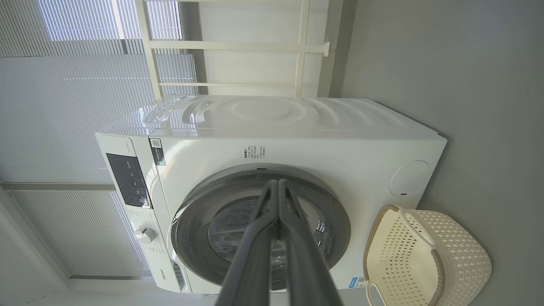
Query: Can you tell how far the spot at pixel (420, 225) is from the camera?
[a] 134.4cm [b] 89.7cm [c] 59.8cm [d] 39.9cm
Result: d
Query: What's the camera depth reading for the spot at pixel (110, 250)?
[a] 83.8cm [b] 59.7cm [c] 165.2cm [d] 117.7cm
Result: c
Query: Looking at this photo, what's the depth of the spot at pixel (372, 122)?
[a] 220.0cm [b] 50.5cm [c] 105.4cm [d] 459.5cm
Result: b
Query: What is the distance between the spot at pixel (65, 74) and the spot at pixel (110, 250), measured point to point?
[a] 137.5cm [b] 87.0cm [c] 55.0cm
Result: a
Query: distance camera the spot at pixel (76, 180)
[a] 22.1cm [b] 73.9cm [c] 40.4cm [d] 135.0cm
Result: d
